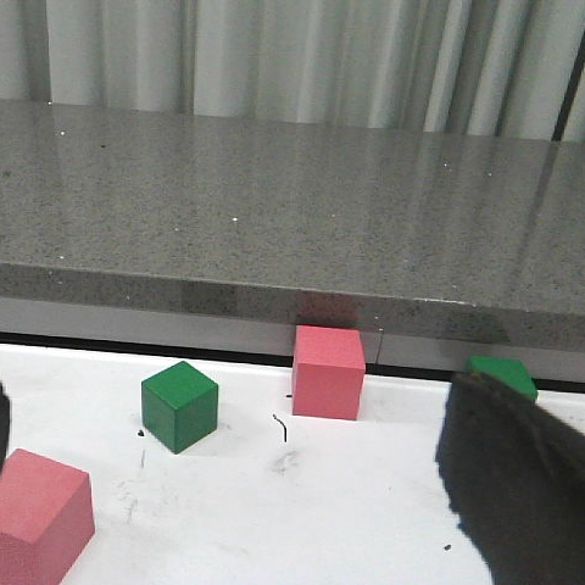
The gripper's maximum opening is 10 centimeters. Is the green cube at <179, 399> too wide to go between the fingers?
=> Nope.
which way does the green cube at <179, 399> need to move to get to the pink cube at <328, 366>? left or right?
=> Right.
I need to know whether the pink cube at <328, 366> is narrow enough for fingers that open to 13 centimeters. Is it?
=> Yep.
